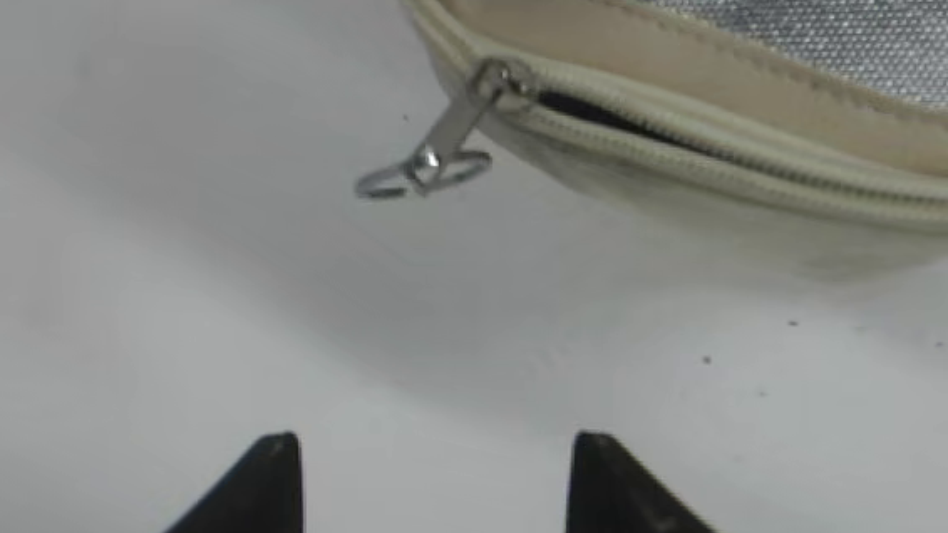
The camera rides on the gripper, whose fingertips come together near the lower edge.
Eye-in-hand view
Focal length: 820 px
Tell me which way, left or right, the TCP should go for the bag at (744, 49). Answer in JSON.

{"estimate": "right"}

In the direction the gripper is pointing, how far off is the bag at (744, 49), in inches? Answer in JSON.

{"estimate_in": 1.5}

